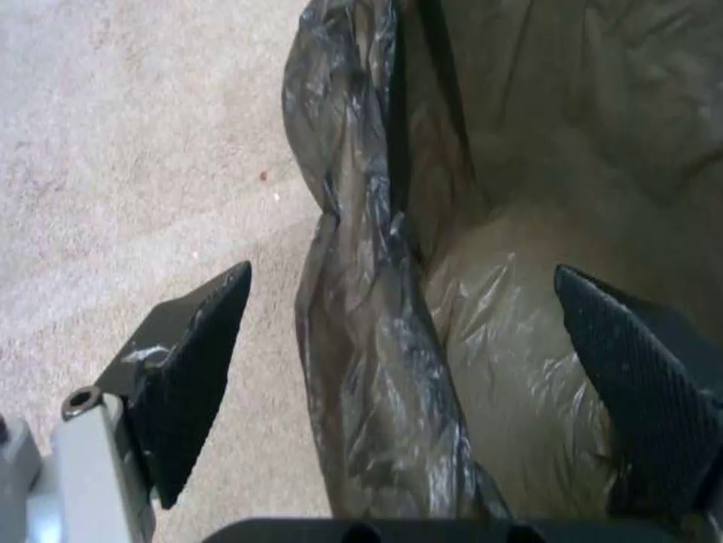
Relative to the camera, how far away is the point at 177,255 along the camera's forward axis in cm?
36.0

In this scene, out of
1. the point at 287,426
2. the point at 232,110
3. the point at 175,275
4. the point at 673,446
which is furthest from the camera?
the point at 232,110

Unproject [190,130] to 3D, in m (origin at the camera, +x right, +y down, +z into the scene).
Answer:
(-0.190, -0.123, 0.414)

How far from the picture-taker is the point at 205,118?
1.380 ft

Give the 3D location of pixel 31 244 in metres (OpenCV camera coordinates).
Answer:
(-0.323, -0.023, 0.360)

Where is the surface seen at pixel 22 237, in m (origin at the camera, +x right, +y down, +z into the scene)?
(-0.333, -0.029, 0.362)

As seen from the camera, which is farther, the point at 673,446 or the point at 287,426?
the point at 287,426

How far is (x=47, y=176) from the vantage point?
38.9 centimetres

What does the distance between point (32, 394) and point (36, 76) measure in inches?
12.08

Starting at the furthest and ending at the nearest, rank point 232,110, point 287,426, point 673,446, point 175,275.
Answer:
point 232,110
point 175,275
point 287,426
point 673,446

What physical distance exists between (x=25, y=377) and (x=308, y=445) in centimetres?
24.8

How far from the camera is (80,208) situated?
1.235 feet

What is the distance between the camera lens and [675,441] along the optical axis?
3.09 inches

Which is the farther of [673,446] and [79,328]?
[79,328]

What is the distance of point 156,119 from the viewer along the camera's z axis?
0.419 m

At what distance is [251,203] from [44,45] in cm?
33.3

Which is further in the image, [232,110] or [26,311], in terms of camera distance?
[232,110]

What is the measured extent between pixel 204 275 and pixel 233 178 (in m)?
0.088

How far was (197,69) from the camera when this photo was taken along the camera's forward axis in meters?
0.448

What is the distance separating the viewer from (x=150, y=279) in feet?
1.148

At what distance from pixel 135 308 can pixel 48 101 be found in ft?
0.818

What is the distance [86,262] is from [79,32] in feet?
0.884

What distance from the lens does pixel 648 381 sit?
8.4 cm
